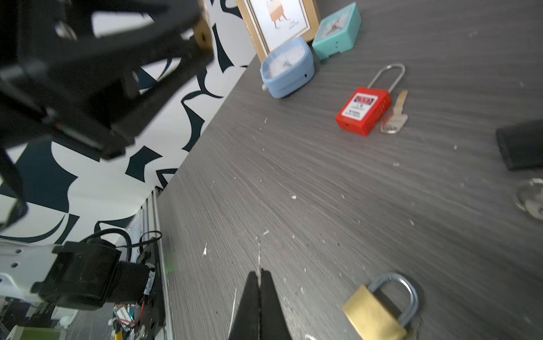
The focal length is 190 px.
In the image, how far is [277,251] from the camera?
0.23m

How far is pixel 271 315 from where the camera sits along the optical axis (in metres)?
0.07

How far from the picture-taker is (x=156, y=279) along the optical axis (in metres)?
0.35

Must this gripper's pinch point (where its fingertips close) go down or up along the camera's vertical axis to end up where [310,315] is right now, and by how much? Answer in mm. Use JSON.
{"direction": "down", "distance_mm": 74}

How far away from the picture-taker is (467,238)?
0.441 feet

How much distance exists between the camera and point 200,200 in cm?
40.0

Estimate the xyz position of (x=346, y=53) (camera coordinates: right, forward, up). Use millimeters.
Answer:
(137, 303, 176)

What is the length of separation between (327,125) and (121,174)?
1.933 feet

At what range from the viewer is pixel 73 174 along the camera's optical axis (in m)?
0.51

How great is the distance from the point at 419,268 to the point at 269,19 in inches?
17.87

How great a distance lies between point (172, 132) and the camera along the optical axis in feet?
1.93

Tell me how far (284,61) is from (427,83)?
224 mm

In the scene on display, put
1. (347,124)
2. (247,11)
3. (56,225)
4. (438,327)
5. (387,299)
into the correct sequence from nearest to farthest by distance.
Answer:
(438,327) → (387,299) → (347,124) → (247,11) → (56,225)

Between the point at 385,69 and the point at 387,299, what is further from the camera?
the point at 385,69

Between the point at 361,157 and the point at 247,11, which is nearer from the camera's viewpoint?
the point at 361,157

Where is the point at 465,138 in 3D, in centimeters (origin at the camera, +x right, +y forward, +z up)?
(17.2, 15.9, 2.6)

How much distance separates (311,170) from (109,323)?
0.48 m

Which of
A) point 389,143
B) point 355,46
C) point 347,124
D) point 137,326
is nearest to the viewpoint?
point 389,143

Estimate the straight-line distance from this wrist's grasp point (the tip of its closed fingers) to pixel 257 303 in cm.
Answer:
2.4

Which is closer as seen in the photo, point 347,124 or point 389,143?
point 389,143

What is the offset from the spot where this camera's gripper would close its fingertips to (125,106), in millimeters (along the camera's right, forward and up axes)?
(-79, 18, 86)

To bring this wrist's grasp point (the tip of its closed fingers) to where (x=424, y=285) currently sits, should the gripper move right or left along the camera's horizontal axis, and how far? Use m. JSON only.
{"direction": "right", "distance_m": 0.121}

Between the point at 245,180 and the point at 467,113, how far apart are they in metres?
0.27

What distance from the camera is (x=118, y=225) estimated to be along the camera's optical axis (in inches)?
24.08

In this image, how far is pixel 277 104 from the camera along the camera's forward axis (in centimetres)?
36.9

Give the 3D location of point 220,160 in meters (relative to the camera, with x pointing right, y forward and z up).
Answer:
(-0.088, 0.419, 0.022)

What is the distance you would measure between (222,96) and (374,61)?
1.532ft
